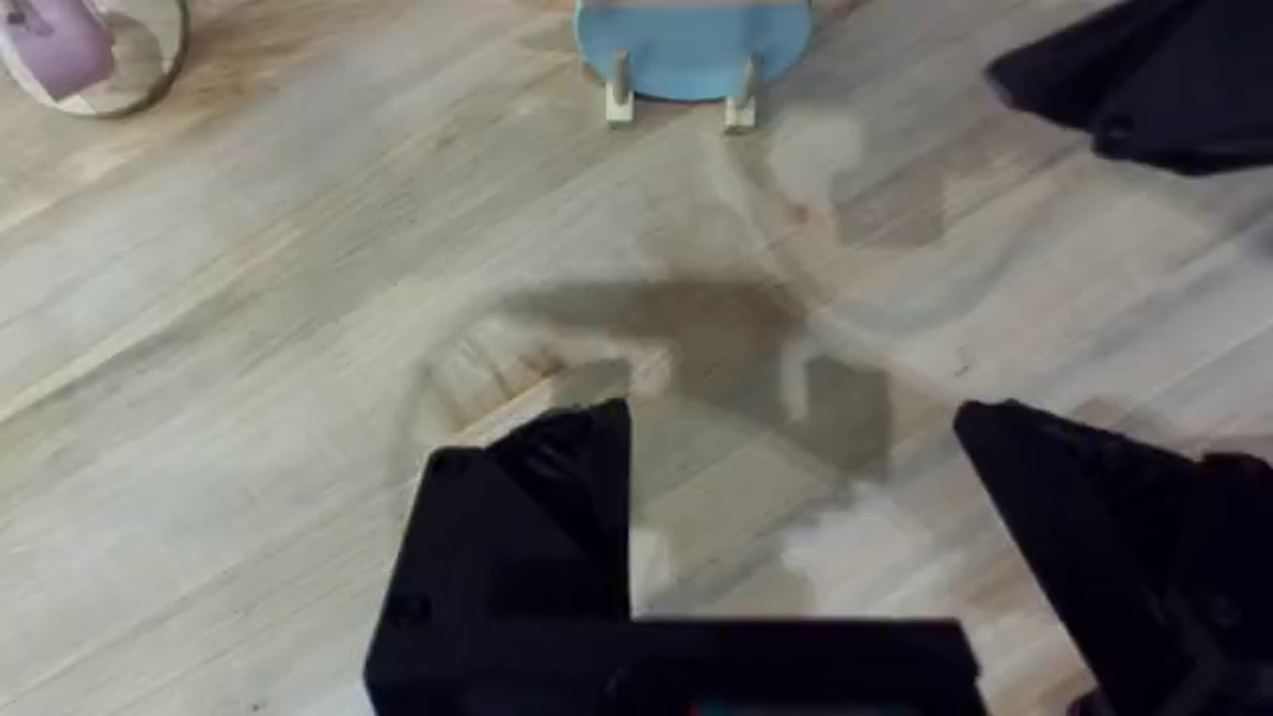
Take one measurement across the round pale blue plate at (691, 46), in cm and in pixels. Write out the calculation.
Physical size: about 11.3 cm
Edge pixels: (581, 50), (802, 52)
Apparent size = sqrt((802 - 581)^2 + (52 - 50)^2) = 221 px
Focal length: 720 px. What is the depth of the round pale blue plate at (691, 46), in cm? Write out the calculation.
Depth = focal length * physical size / apparent size = 720 * 11.3 / 221 = 36.8 cm
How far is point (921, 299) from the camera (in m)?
0.419
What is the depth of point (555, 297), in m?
0.415
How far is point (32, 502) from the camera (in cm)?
40.9
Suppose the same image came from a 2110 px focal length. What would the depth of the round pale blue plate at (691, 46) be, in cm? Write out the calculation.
Depth = focal length * physical size / apparent size = 2110 * 11.3 / 221 = 107.9 cm
